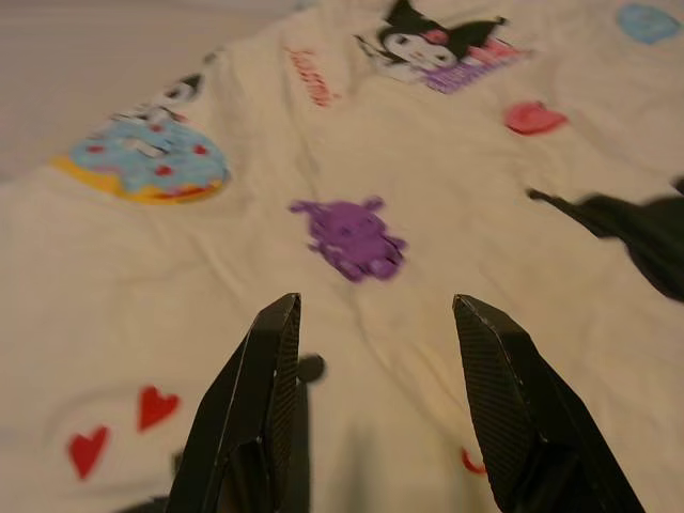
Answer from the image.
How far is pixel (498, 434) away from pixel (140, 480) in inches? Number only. 7.7
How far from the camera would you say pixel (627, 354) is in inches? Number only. 10.1
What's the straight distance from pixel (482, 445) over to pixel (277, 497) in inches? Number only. 1.7
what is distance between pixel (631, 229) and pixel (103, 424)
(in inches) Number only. 15.6
